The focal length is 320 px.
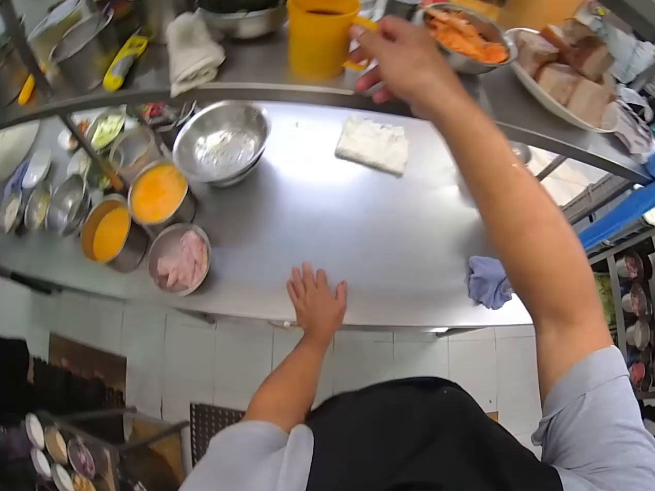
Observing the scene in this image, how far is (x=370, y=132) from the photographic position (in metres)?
0.92

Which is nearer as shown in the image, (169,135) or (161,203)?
(161,203)

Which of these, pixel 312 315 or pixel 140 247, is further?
pixel 140 247

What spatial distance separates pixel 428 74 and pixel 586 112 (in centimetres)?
29.2

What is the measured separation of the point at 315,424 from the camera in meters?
0.34

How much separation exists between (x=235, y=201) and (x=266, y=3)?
0.57 m

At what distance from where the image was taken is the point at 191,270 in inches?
28.34

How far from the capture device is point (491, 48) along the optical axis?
36.7 cm

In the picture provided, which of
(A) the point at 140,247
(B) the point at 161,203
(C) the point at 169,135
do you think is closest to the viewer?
(B) the point at 161,203

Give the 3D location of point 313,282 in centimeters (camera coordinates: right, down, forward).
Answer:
(-3.2, 8.5, 73.8)

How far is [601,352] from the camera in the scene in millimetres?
194

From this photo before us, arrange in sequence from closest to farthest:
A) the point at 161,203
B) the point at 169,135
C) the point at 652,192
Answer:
1. the point at 652,192
2. the point at 161,203
3. the point at 169,135

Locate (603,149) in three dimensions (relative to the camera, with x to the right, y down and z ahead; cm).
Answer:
(50.5, -18.7, 40.8)

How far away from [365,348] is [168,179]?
1216 mm

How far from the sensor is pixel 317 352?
620mm

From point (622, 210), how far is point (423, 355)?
4.455 feet

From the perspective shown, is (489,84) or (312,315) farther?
(312,315)

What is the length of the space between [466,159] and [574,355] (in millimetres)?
221

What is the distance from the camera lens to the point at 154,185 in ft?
2.36

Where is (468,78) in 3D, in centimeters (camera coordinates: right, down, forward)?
(21.0, -26.4, 41.2)

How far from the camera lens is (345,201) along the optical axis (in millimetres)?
894

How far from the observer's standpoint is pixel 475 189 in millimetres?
290

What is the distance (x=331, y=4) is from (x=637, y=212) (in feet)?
2.37
